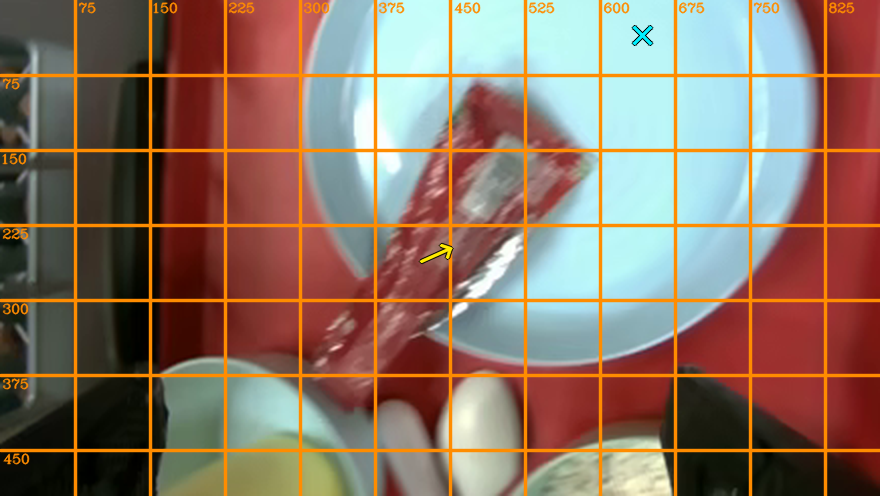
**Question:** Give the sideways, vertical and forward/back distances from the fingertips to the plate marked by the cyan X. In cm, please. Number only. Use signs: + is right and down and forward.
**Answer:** [8.4, -1.0, 16.8]

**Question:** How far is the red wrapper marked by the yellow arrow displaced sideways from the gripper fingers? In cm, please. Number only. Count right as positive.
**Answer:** 1.3

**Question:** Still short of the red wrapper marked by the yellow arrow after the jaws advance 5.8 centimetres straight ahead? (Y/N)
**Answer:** Y

